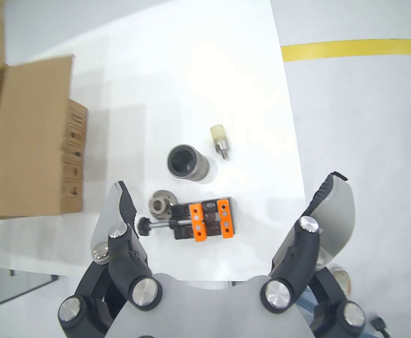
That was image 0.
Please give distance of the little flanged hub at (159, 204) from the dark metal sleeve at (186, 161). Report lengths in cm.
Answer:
10.0 cm
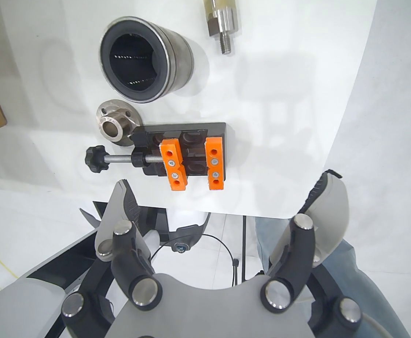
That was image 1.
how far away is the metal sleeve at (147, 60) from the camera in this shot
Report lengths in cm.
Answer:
16.8 cm
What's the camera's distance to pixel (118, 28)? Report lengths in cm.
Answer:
10.8 cm
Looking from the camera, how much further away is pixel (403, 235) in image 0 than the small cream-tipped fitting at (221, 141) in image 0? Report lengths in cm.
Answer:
37.6 cm
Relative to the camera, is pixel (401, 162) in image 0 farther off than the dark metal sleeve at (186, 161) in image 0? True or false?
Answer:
True
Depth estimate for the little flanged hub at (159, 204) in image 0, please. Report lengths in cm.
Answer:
32.5 cm
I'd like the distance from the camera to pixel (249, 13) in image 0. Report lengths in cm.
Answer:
34.3 cm
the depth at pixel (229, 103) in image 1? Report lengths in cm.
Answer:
18.7 cm
